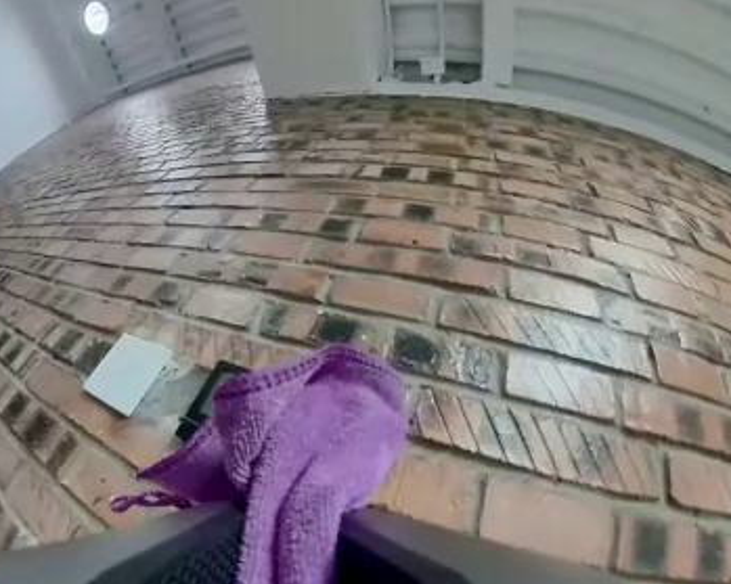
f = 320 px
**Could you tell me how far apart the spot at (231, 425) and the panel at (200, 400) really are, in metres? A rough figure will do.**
The panel at (200, 400) lies at a distance from the spot at (231, 425) of about 0.21 m.

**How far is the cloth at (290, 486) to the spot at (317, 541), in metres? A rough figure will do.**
A string stretched from the cloth at (290, 486) to the spot at (317, 541) would measure 0.02 m.

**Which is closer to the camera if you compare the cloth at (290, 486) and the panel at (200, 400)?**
Measured from the camera, the closer of the cloth at (290, 486) and the panel at (200, 400) is the cloth.

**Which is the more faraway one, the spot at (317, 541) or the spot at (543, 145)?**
When the spot at (317, 541) and the spot at (543, 145) are compared by camera distance, the farther is the spot at (543, 145).

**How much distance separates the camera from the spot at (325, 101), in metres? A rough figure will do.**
The camera is separated from the spot at (325, 101) by 0.98 m.

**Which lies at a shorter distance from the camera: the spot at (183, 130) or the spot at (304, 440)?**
Between the spot at (183, 130) and the spot at (304, 440), the one closer to the camera is the spot at (304, 440).

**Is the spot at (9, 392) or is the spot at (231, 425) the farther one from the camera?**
Given the spot at (9, 392) and the spot at (231, 425), the farther one from the lens is the spot at (9, 392).

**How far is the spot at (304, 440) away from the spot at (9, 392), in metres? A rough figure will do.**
The actual distance between the spot at (304, 440) and the spot at (9, 392) is close to 0.52 m.

